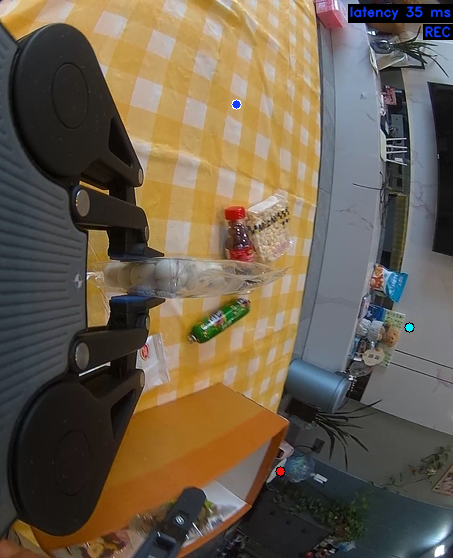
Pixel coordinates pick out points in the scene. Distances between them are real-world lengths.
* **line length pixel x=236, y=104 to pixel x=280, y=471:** 2379 millimetres
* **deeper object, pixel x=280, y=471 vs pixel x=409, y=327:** pixel x=280, y=471
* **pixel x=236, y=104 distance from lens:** 249 millimetres
